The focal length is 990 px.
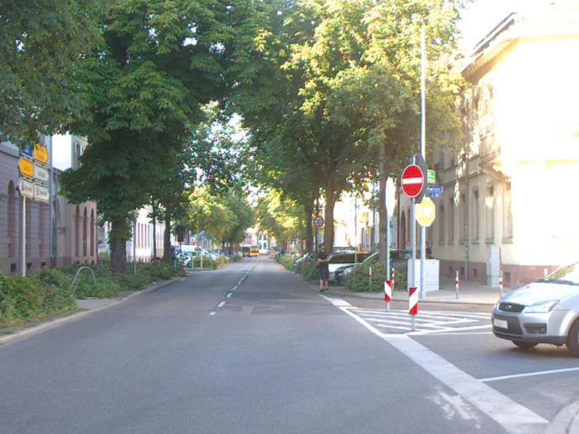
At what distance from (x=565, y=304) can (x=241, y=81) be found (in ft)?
78.4

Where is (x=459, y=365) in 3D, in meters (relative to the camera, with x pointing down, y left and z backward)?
(1.85, -2.22, -12.94)

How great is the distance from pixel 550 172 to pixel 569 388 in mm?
23643

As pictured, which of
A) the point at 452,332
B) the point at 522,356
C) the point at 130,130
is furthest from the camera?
the point at 130,130

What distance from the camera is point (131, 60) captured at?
3834cm

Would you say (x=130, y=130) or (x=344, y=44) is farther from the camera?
(x=130, y=130)

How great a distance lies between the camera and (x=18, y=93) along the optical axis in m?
18.8

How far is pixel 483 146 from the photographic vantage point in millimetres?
36003

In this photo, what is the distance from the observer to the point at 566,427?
27.9 ft

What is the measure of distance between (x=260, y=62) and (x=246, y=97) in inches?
51.4

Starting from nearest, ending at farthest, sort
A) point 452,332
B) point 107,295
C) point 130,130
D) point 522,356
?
point 522,356 → point 452,332 → point 107,295 → point 130,130

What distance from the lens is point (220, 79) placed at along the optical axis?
129 ft

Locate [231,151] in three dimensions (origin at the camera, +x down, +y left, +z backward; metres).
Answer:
(-4.00, 3.71, -63.41)

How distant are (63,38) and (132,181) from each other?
50.6ft

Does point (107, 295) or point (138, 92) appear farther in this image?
point (138, 92)

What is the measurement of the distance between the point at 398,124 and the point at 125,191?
1044cm

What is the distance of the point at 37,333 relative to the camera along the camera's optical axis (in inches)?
759

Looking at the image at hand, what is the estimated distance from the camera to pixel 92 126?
3499 centimetres

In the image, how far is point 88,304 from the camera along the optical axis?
28.9 meters

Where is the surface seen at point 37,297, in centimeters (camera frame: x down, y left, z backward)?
(166, 546, -2147)

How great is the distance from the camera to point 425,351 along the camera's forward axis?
14.5 metres

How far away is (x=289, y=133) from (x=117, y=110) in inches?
449
